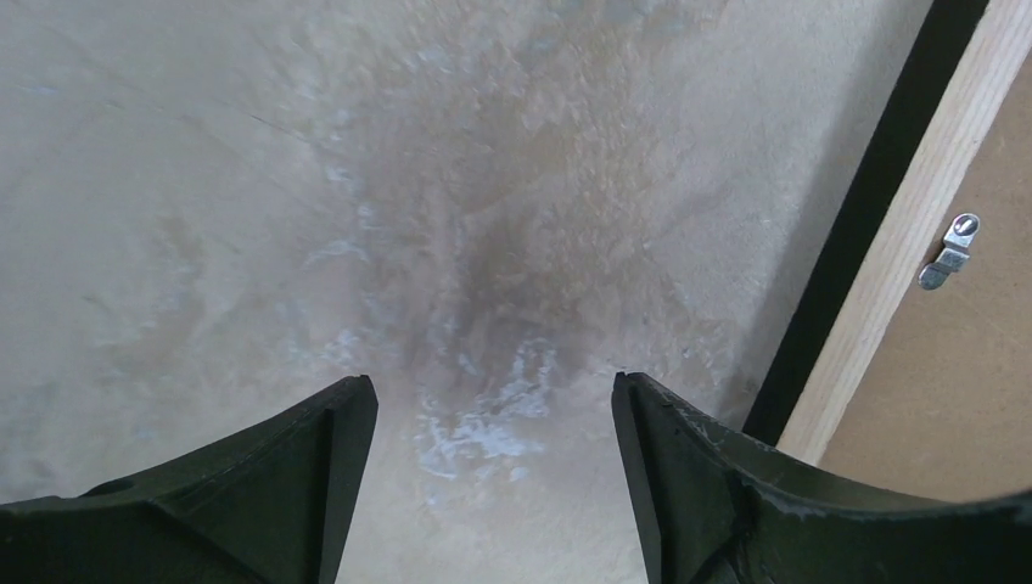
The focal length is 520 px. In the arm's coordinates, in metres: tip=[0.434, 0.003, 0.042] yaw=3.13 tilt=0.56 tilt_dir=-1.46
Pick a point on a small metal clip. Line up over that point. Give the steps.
Small metal clip: at (958, 237)
Spot straight below the gripper: (505, 352)
Offset right in the image ≈ 0.135 m
Offset up in the image ≈ 0.042 m
Image right, in the arm's axes = (cos(yaw), sin(yaw)) = (cos(3.13), sin(3.13)) = (-1.000, 0.012)
Image up, in the arm's axes = (-sin(yaw), cos(yaw)) = (-0.012, -1.000)
Move = offset right × image right + offset up × image up = 0.135 × (-1.000, 0.012) + 0.042 × (-0.012, -1.000) = (-0.136, -0.040) m
New position = tip + move = (0.434, 0.003) + (-0.136, -0.040) = (0.298, -0.037) m
Distance to move = √((-0.136)² + (-0.040)²) = 0.142 m
Lined up before the move (within 0.02 m)? 0.142 ≥ 0.02, so no
